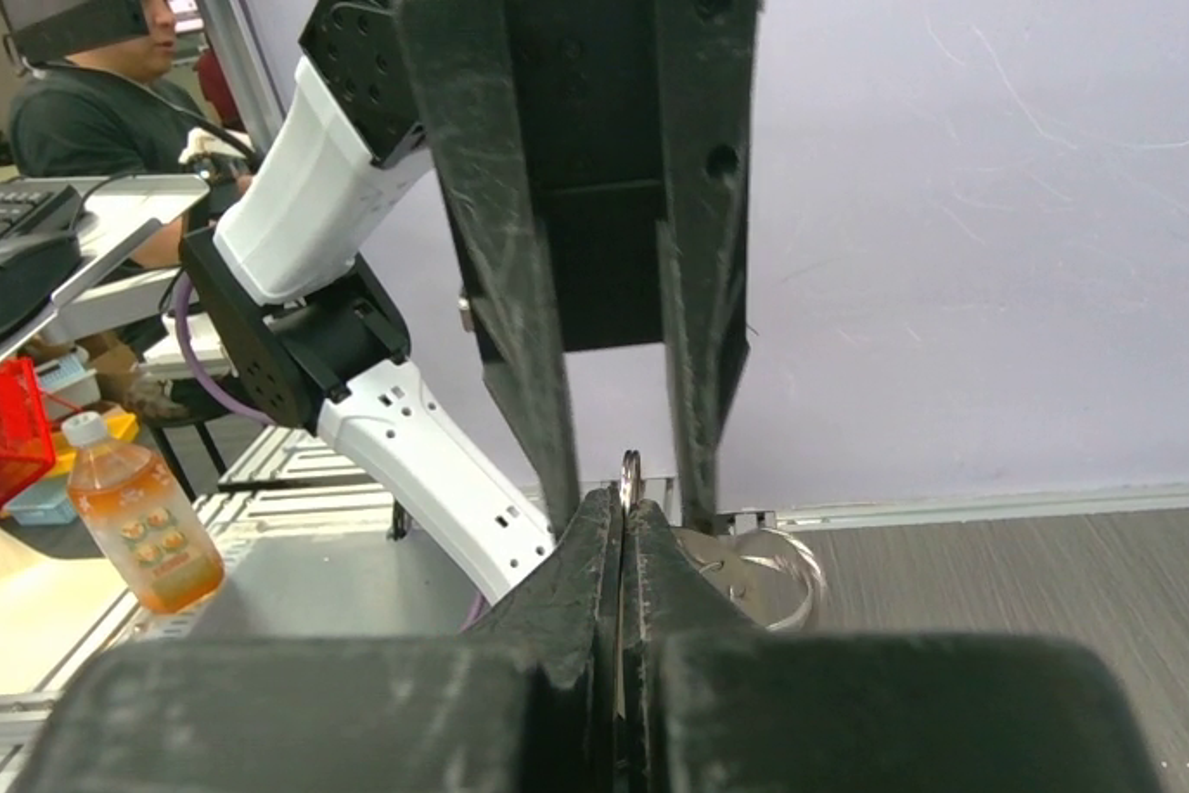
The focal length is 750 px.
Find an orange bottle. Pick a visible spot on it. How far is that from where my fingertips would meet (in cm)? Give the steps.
Where the fingertips would meet: pixel (622, 515), depth ≈ 14.9 cm
Orange bottle: pixel (141, 518), depth ≈ 66.1 cm
Forward = object depth − fingertip depth = 66.1 − 14.9 = 51.2 cm
Right of the fingertips ≈ -44.0 cm
Down from the fingertips ≈ 6.6 cm
Total distance = √(forward² + right² + down²) = √(51.2² + (-44.0)² + 6.6²) = 67.8 cm
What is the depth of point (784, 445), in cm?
75.5
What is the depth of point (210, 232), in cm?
42.0
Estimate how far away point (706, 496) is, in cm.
15.7
